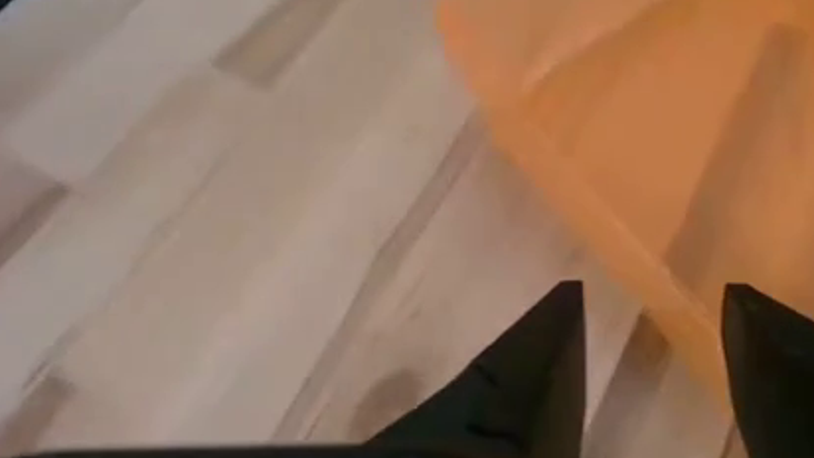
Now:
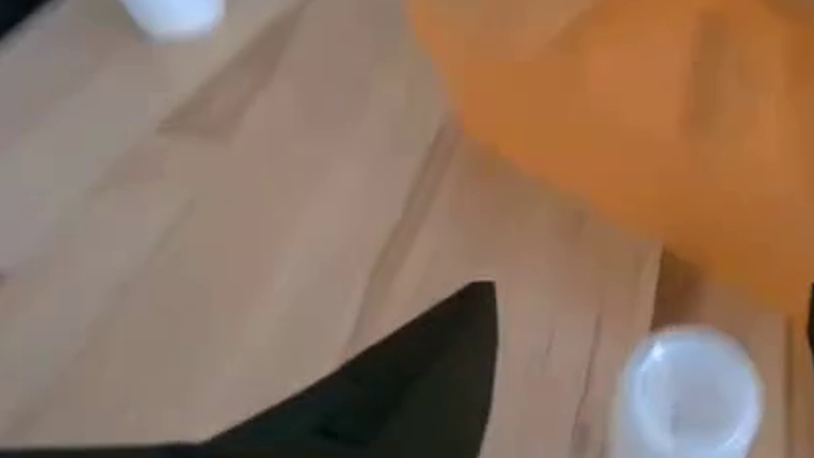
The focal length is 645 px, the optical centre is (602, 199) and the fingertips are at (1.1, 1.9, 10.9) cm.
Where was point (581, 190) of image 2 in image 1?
[581, 229]
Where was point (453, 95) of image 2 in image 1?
[478, 104]
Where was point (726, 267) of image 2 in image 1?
[690, 350]
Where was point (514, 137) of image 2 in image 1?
[526, 163]
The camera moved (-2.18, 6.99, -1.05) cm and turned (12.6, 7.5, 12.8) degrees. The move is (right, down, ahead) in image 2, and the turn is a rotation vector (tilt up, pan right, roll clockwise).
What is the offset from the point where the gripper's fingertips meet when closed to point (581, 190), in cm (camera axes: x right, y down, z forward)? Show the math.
In image 1: (581, 229)
Lens distortion: small
With the camera's turn undone = (581, 229) rotated by (-12.6, -7.5, -12.8) degrees = (518, 389)
Disparity in y = 389 − 190 = 199 px
Pixels from centre = 389 − 199 = 190 px
Depth = (focal length × move down − pixels from centre × move ahead) ÷ disparity = (645 × 6.99 − 190 × (-1.05)) ÷ 199 = (4508.55 − (-199.5)) ÷ 199 = 4708.05 ÷ 199 = 23.7 cm
Right of the camera = (x − centre x) × depth ÷ focal length = (581 − 602) × 23.7 ÷ 645 = -0.8 cm
Down from the camera = (y − centre y) × depth ÷ focal length = (190 − 199) × 23.7 ÷ 645 = -0.3 cm
Offset = (right, down, depth) − fingertips = (-0.8, -0.3, 23.7) − (1.1, 1.9, 10.9) = (-1.9, -2.2, 12.8) cm
Between the fingers? no
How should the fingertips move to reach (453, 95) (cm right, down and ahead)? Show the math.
In image 1: (478, 104)
Lens distortion: small
With the camera's turn undone = (478, 104) rotated by (-12.6, -7.5, -12.8) degrees = (386, 285)
Disparity in y = 285 − 95 = 190 px
Pixels from centre = 285 − 199 = 86 px
Depth = (focal length × move down − pixels from centre × move ahead) ÷ disparity = (645 × 6.99 − 86 × (-1.05)) ÷ 190 = (4508.55 − (-90.3)) ÷ 190 = 4598.85 ÷ 190 = 24.2 cm
Right of the camera = (x − centre x) × depth ÷ focal length = (453 − 602) × 24.2 ÷ 645 = -5.6 cm
Down from the camera = (y − centre y) × depth ÷ focal length = (95 − 199) × 24.2 ÷ 645 = -3.9 cm
Offset = (right, down, depth) − fingertips = (-5.6, -3.9, 24.2) − (1.1, 1.9, 10.9) = (-6.7, -5.8, 13.3) cm
Between the fingers? no
